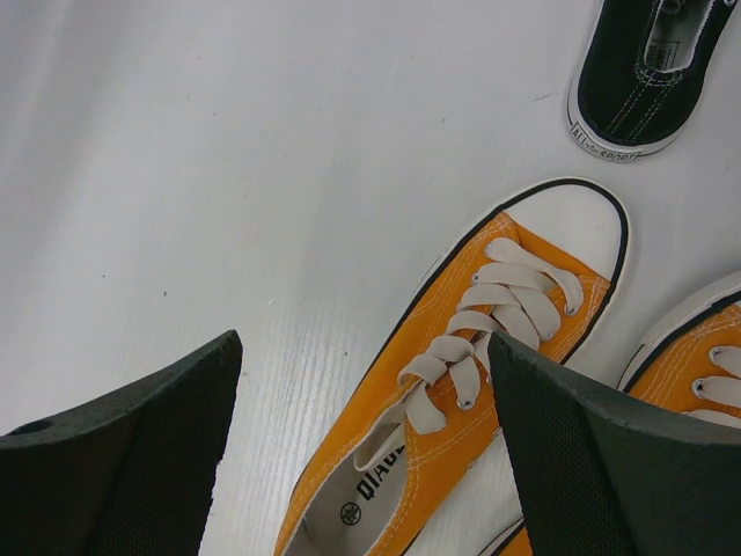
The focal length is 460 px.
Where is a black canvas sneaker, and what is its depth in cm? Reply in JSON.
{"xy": [637, 86], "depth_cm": 20.4}
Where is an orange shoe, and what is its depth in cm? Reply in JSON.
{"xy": [534, 272], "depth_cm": 21.4}
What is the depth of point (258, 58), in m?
0.337
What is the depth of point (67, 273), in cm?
33.3
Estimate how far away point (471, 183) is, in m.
0.281
